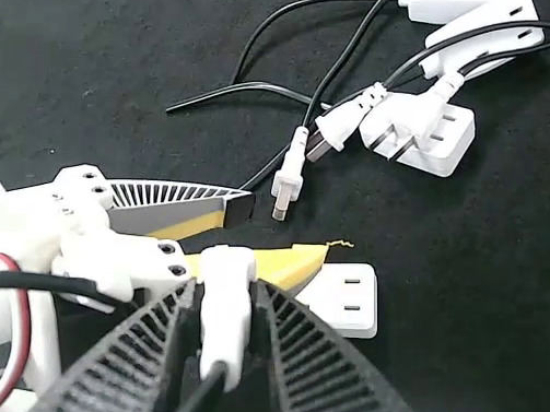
Let me check the distance from the plug at pixel <229, 315> to the spot at pixel <81, 125>. (Unit: cm) No need to be exact. Just the number.
Answer: 27
Find the depth of the plug at pixel <229, 315>. (Unit: cm) No need to be exact. Just the number.
Answer: 12
what depth is the spot at pixel <483, 116> at
(Unit: cm) No need to be exact. Just the number.
Answer: 26
Say the depth of the spot at pixel <424, 313>. (Unit: cm) No need to be exact. Just the number.
Answer: 23
Identify the one closer to the camera: the spot at pixel <81, 125> or the spot at pixel <512, 63>.
Answer: spot at pixel <512, 63>
How far does the spot at pixel <481, 71> lie from the point of view of this shot, in cm? No need to be exact. Just the number.
Answer: 26
Where along the depth axis is the spot at pixel <28, 107>, counting from the camera, in cm? No need to be exact. Just the number.
Answer: 36
Please tell me the depth of the spot at pixel <491, 336> as seen from the camera. (Unit: cm) No need to be exact. Just the number.
Answer: 22
